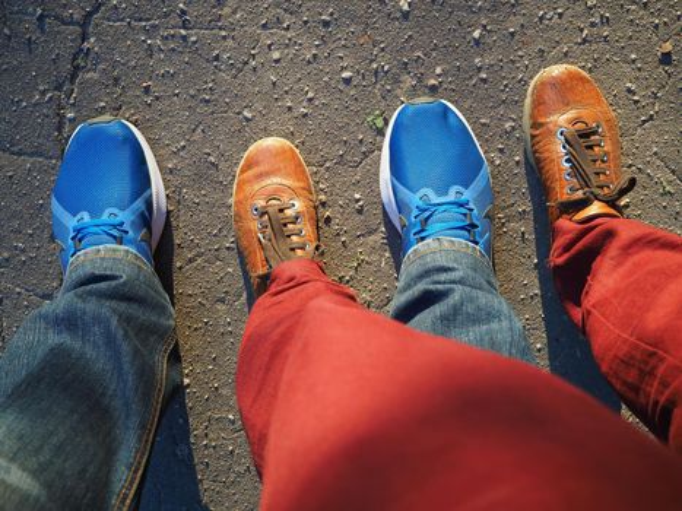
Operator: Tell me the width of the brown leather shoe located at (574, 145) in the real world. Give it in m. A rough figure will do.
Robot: Roughly 0.09 metres.
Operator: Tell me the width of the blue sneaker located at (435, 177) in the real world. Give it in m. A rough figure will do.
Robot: Roughly 0.11 metres.
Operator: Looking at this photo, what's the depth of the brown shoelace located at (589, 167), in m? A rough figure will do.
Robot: Roughly 0.90 metres.
